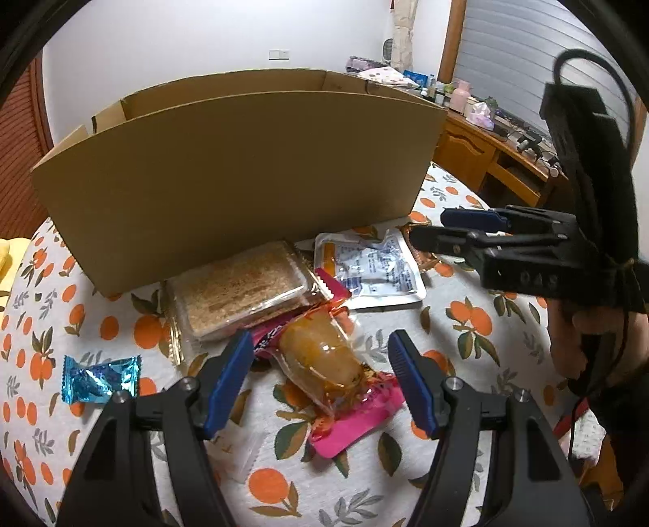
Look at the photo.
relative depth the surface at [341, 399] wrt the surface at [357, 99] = -21 mm.
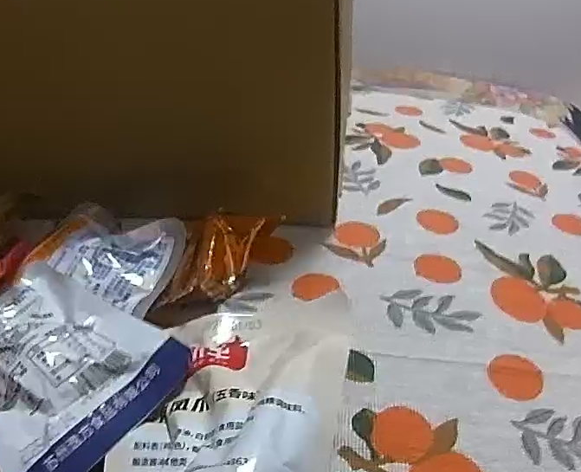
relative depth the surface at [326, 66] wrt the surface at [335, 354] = 44 mm.
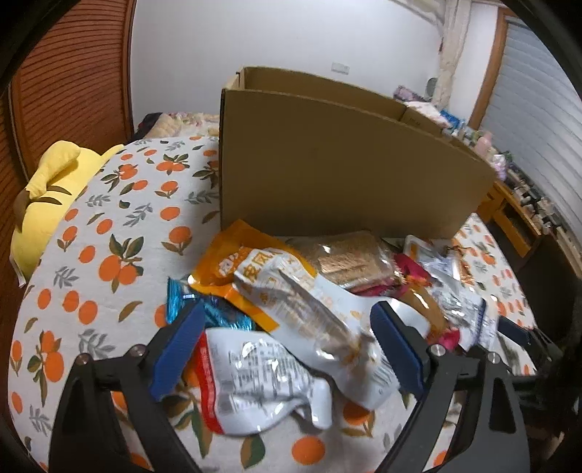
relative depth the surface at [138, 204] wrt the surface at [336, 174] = 38 mm.
